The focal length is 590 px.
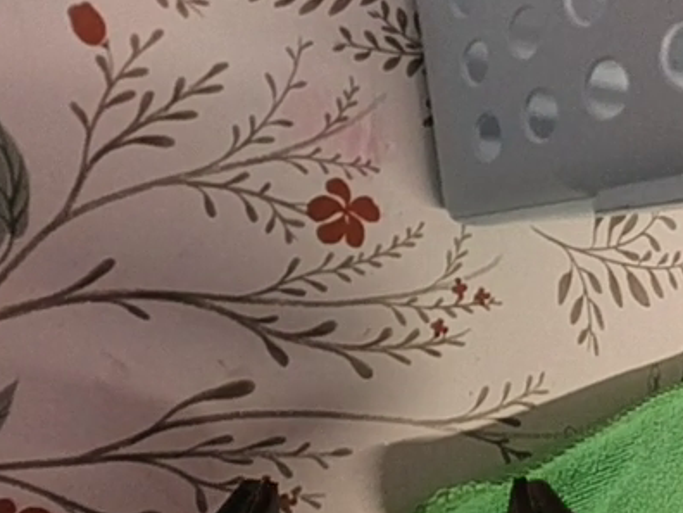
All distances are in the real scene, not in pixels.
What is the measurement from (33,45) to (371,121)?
72 mm

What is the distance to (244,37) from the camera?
4.45 inches

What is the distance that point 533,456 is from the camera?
0.14 metres

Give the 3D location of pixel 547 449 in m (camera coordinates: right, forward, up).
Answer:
(0.051, 0.138, -0.050)

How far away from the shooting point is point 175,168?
106mm

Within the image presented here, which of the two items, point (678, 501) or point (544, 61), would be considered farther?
point (678, 501)

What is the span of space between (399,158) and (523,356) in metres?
0.06

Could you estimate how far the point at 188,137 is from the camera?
108mm

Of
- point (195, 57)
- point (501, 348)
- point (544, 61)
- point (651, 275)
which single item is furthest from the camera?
point (651, 275)

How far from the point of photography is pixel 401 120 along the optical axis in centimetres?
12.7

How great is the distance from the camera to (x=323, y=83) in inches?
4.70

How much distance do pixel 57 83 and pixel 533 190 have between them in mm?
89

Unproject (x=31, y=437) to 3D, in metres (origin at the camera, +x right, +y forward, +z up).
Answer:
(-0.056, 0.093, -0.033)

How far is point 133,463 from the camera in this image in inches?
3.93

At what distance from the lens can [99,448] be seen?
0.10 meters

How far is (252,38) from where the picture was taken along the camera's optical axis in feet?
0.37

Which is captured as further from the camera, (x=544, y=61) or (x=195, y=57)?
(x=195, y=57)

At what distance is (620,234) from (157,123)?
12.4 centimetres

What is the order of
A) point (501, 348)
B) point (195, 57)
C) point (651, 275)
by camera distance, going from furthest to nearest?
point (651, 275) > point (501, 348) > point (195, 57)

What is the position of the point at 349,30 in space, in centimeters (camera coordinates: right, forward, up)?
(0.1, 12.3, 4.9)

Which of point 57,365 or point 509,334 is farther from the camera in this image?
point 509,334
